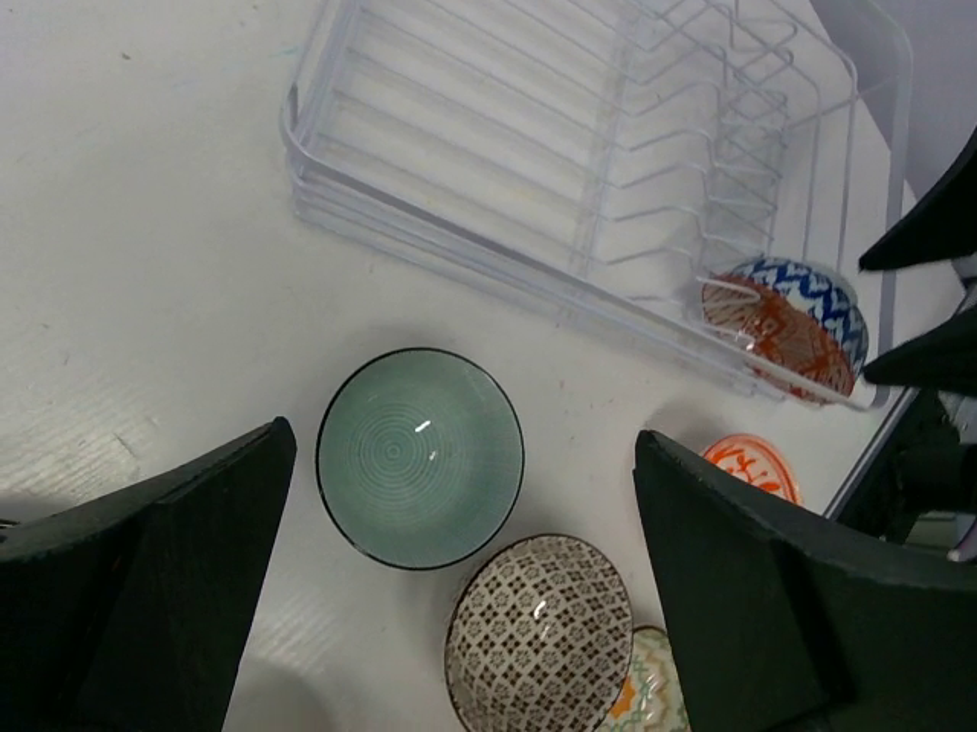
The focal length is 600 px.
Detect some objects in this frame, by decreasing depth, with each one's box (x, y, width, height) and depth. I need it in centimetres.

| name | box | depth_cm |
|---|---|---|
| clear plastic dish rack | [281, 0, 630, 409] | 44.7 |
| orange and white bowl | [702, 433, 101, 72] | 42.6 |
| brown patterned bowl | [702, 274, 153, 130] | 38.7 |
| blue and white bowl | [728, 256, 141, 121] | 35.7 |
| green plate | [316, 349, 208, 220] | 34.4 |
| brown patterned bowl | [444, 535, 188, 197] | 34.4 |

